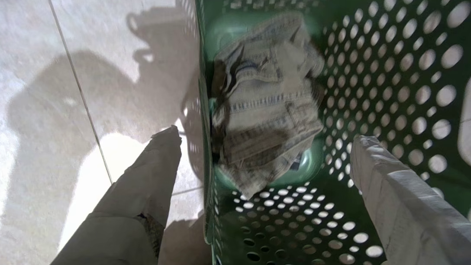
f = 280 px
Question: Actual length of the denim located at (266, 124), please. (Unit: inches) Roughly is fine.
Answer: It's 12 inches long.

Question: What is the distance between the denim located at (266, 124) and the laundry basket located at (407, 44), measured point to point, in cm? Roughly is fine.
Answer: Somewhere around 23 centimeters.

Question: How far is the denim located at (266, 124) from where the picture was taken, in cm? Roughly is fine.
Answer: Looks like 48 centimeters.

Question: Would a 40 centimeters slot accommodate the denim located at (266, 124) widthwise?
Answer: Yes.

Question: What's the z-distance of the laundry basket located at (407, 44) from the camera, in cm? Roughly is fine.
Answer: About 35 centimeters from the camera.

